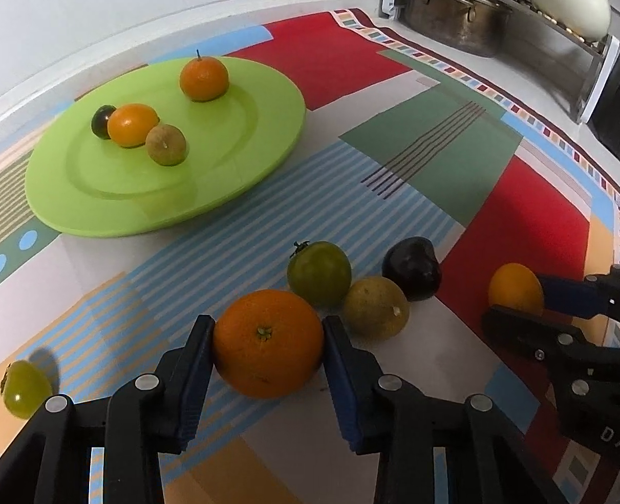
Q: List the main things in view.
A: A green plate, several small round fruits, a patterned tablecloth, black gripper parts, and a metal pot in the background are in view.
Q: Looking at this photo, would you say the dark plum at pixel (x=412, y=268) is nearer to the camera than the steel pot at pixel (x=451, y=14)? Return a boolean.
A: True
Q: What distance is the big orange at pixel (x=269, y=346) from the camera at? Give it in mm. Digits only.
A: 96
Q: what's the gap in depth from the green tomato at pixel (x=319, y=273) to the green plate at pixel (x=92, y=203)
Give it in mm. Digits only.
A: 21
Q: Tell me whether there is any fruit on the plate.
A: Yes, there is.
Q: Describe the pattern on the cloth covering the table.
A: Multicolored patchwork with stripes
